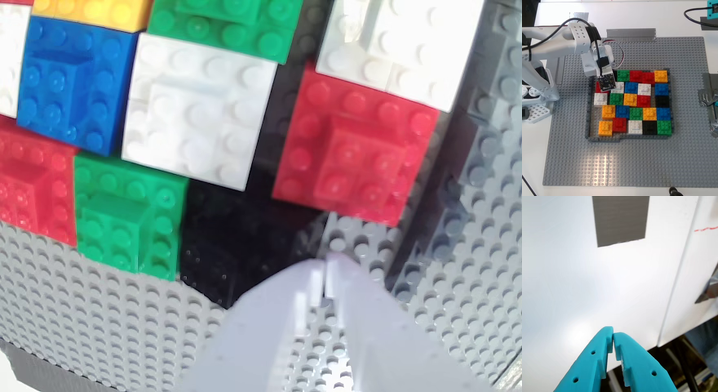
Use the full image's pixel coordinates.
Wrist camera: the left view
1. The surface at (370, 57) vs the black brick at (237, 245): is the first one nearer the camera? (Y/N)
Y
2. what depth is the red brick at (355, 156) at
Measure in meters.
about 0.090 m
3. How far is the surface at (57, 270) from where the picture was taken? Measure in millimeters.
about 151 mm
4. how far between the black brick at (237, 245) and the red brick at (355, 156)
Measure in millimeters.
about 40 mm
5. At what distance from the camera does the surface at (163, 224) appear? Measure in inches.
about 4.3 in
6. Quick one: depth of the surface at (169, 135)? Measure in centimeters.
about 9.3 cm
